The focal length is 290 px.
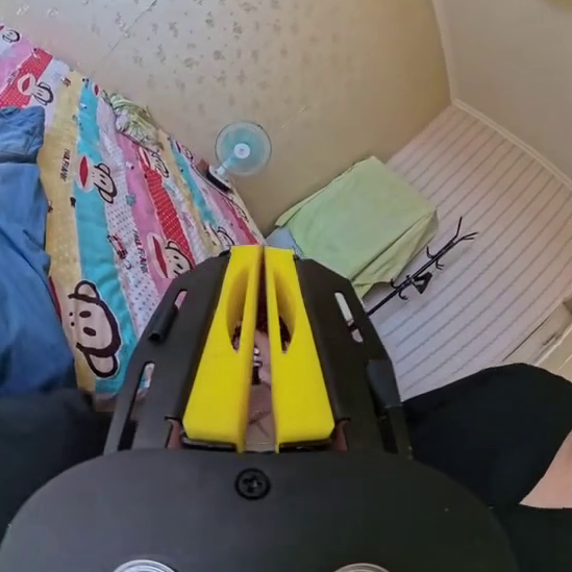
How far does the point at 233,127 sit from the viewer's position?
1.524 meters

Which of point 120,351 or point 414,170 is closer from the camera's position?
point 120,351

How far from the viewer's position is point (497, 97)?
178.4 centimetres

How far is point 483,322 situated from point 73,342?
8.320 feet

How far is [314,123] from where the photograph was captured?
6.411ft

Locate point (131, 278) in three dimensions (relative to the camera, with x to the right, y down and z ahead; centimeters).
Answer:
(-35.4, -1.2, 62.2)

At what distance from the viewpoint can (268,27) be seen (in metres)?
1.273

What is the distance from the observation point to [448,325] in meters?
2.189

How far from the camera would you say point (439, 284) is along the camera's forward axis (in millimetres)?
2257

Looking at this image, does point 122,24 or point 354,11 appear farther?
point 354,11

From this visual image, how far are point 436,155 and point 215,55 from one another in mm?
2125

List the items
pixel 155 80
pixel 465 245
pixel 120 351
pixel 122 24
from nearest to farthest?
pixel 120 351 → pixel 122 24 → pixel 155 80 → pixel 465 245

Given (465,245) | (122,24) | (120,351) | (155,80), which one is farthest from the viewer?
(465,245)

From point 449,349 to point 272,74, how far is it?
2375mm

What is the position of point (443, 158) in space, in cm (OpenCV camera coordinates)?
(148.2, -113.9, 236.1)

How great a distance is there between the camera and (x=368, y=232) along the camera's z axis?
2243 millimetres

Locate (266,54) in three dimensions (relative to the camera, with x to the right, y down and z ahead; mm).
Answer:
(-100, -1364, 1408)

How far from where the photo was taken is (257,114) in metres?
1.707

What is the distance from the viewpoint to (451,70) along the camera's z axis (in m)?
1.960

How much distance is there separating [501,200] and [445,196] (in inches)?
19.96

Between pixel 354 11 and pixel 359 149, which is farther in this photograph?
pixel 359 149

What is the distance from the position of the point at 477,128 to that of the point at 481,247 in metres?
1.181

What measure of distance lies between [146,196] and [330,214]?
5.719 ft
